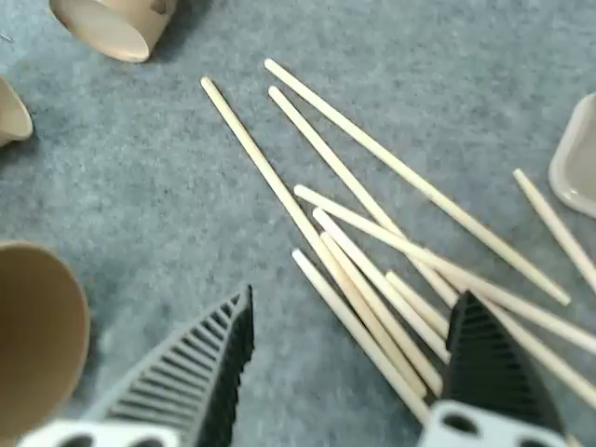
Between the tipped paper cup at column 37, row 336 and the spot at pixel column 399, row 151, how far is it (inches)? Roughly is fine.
Around 7 in
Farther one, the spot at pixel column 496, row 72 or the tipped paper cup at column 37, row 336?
The spot at pixel column 496, row 72
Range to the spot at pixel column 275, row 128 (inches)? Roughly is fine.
Around 9 in
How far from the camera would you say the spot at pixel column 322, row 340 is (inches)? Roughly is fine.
Around 7 in
